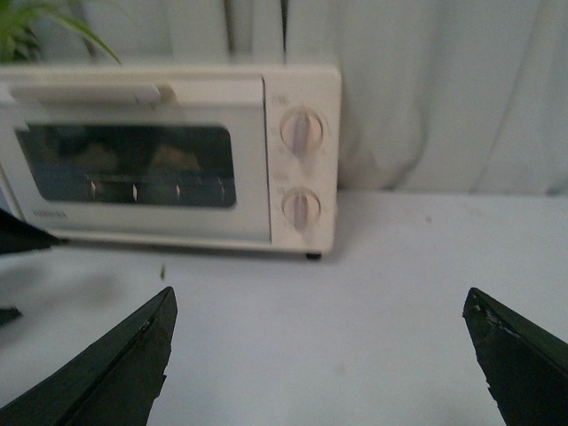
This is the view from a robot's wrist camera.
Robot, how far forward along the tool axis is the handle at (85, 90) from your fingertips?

24.0 cm

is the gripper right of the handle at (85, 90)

Yes

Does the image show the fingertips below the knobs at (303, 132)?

Yes

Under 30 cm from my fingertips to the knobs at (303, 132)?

Yes

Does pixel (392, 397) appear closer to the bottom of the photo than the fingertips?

Yes

